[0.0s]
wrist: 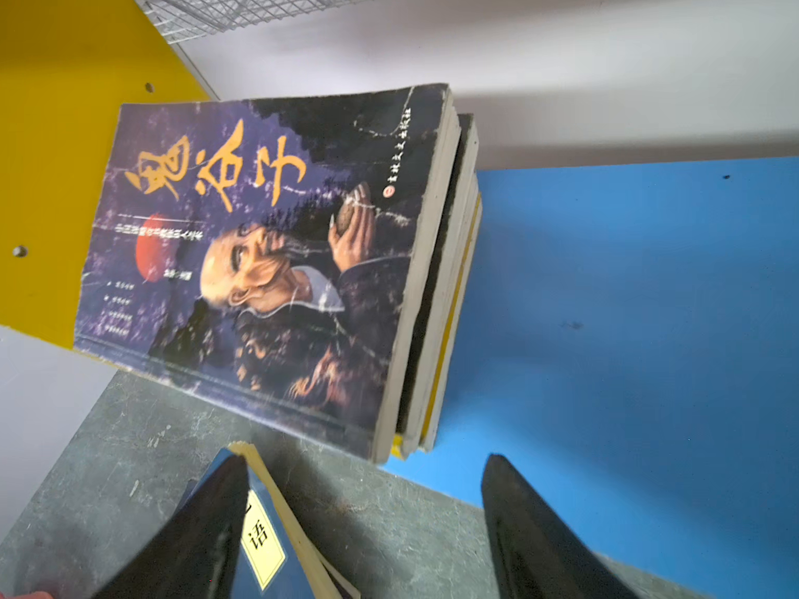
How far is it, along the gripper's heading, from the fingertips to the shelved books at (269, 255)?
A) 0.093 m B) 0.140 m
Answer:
A) 0.093 m
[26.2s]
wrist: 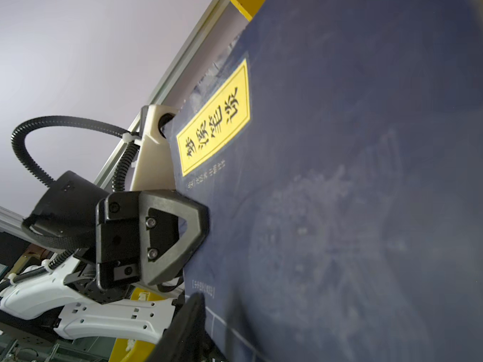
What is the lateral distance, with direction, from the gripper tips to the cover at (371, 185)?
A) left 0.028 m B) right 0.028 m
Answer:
B) right 0.028 m
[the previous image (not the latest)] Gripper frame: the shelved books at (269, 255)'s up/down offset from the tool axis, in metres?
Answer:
Up 0.020 m.
